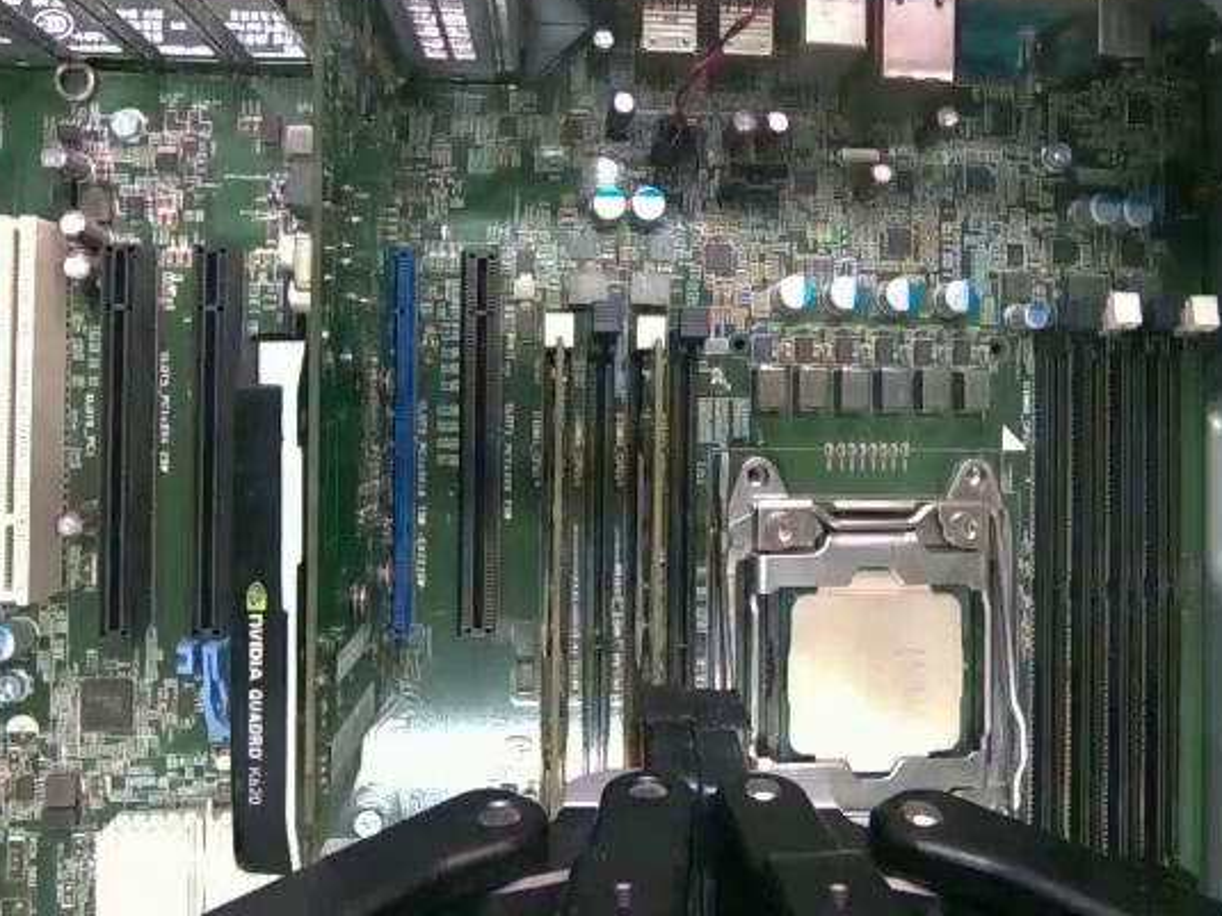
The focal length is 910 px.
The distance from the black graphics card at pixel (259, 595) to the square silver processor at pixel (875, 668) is 14 centimeters.
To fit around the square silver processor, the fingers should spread 4 centimeters.
